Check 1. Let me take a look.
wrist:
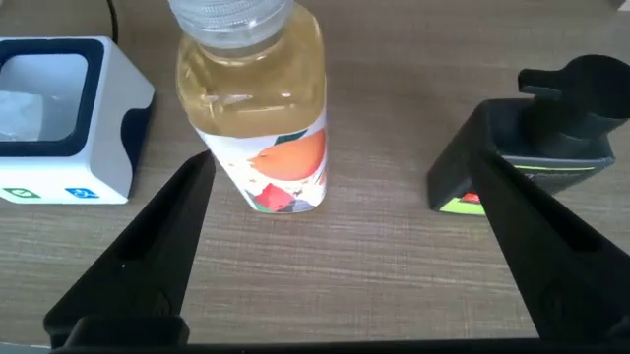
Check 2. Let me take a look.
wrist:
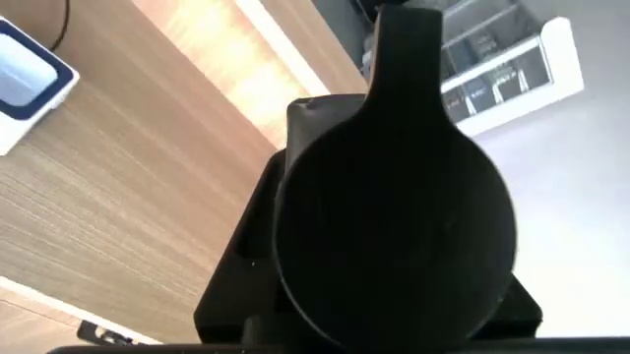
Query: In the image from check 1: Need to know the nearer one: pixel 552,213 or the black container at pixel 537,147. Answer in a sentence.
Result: In the comparison between pixel 552,213 and the black container at pixel 537,147, the closer to the camera is pixel 552,213.
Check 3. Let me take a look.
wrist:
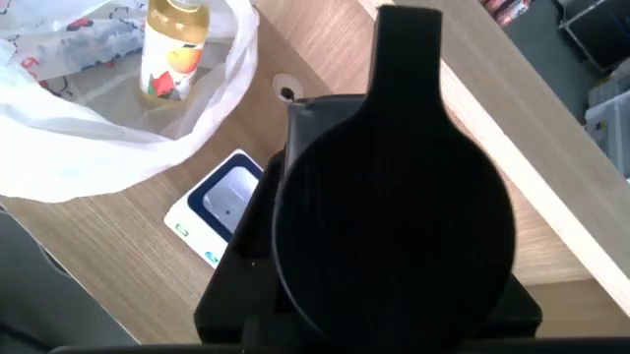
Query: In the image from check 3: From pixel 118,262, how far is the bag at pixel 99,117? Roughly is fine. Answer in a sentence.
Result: Between pixel 118,262 and the bag at pixel 99,117, the distance is 6 inches.
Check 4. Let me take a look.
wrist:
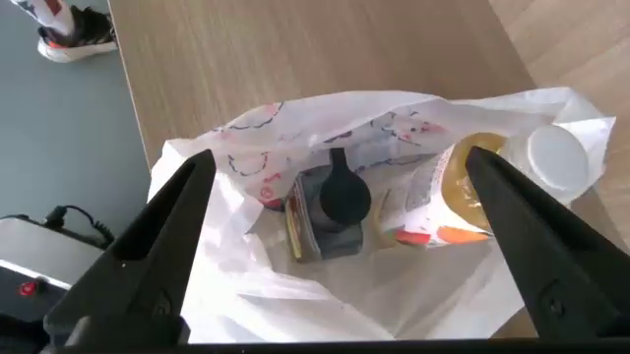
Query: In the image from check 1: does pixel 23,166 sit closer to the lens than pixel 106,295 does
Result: no
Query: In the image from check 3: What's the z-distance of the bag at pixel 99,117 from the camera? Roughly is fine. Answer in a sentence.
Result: In camera coordinates, the bag at pixel 99,117 has a depth of 12 inches.
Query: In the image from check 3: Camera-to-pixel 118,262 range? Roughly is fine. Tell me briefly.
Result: Pixel 118,262 appears at a camera distance of 13 inches.
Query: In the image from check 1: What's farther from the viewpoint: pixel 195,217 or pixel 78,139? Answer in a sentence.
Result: Of the pair pixel 195,217 and pixel 78,139, the one farther out is pixel 78,139.
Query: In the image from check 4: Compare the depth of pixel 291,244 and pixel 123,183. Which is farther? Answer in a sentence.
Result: When pixel 291,244 and pixel 123,183 are compared by camera distance, the farther is pixel 123,183.
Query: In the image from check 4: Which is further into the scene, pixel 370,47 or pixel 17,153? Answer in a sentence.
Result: Depth comparison of pixel 370,47 and pixel 17,153: the farther is pixel 17,153.
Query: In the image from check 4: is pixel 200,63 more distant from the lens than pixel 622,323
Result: yes
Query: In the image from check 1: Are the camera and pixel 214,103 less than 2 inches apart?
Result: no
